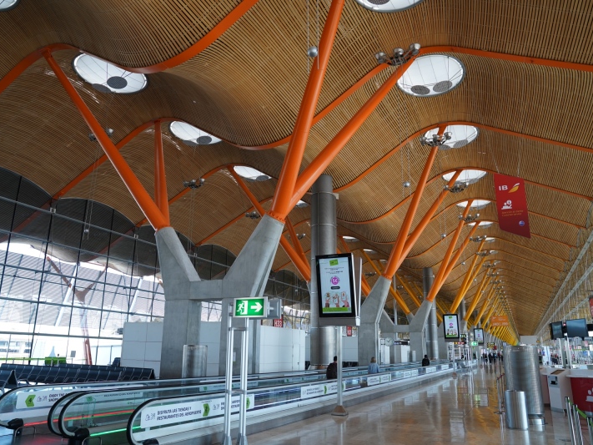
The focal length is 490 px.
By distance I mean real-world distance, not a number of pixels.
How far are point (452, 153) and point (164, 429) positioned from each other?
23.6 meters

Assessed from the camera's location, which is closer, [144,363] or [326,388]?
[326,388]

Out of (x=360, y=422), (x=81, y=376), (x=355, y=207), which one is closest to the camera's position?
(x=360, y=422)

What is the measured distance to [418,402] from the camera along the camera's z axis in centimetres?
1571

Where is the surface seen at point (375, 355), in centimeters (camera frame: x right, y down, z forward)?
(414, 693, 2558)

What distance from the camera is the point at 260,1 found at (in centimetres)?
1407

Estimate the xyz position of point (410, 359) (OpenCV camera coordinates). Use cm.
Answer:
(967, 1157, 4142)

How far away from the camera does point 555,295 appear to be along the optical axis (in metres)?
52.5

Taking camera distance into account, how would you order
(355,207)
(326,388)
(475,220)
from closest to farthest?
(326,388) < (355,207) < (475,220)

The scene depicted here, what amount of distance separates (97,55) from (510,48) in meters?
13.2

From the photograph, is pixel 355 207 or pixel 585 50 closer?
pixel 585 50

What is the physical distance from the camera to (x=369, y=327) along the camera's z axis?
25.8m

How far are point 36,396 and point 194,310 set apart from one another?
21.9ft

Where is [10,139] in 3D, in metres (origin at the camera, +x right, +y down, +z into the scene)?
(-13.89, -4.01, 23.69)

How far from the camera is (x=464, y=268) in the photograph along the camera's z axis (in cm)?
5931

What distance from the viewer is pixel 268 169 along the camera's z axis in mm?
25244

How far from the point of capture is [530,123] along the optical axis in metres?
20.1

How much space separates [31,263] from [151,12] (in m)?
17.9

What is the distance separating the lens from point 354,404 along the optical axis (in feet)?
50.0

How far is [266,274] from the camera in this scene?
1453 cm

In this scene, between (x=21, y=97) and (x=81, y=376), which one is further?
(x=21, y=97)

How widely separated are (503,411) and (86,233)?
24.4 m

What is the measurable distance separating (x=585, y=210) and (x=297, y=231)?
21.7 meters
